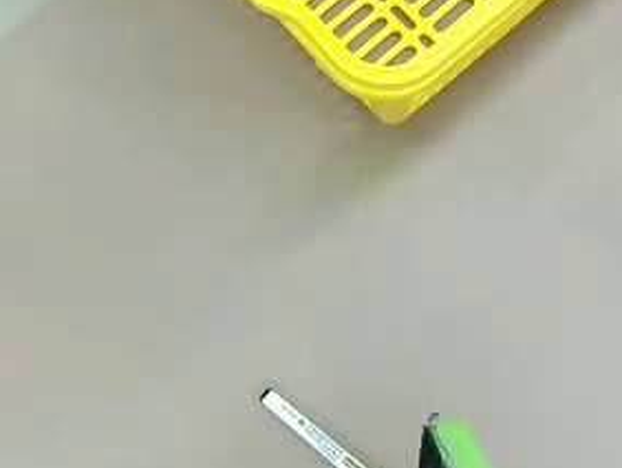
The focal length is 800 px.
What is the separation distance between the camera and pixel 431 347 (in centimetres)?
49.0

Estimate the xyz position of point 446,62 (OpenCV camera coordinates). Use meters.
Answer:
(0.057, -0.069, 0.319)

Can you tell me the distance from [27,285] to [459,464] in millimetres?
448

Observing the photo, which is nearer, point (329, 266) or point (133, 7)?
point (329, 266)

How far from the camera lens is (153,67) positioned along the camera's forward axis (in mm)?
533

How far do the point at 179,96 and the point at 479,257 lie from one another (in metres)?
0.23

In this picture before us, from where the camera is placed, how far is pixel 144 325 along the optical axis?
0.51m

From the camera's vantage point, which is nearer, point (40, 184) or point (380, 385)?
point (380, 385)

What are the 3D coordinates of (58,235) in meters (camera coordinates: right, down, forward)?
(-0.171, 0.001, 0.523)

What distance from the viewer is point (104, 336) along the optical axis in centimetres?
51.0

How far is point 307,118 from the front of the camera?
51.8cm

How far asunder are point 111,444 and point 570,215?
1.081 feet

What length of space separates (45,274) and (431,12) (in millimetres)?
316

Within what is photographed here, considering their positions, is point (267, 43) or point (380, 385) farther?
point (267, 43)

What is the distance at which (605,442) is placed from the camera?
0.47 metres

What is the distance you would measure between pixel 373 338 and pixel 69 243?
0.695 feet

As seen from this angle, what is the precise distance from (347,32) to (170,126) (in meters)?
0.14

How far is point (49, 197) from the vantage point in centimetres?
52.7

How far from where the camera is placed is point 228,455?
49.1 centimetres

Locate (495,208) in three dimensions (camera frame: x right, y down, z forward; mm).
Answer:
(117, -15, 498)

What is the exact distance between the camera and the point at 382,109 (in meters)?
0.46
